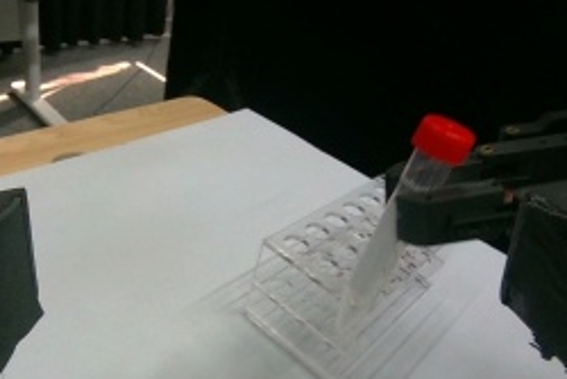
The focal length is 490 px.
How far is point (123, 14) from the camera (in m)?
2.47
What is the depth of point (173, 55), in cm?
158.6
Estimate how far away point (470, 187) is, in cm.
19.3
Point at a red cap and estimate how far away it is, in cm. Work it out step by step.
Position in the image: (443, 139)
Opposite edges: (418, 126), (468, 151)
Span in pixels = sqrt((468 - 418)^2 + (151 - 126)^2) = 56 px
Physical span ≈ 2.1 cm
Distance = focal length * physical span / span in pixels = 490 * 2.1 / 56 = 18.4 cm
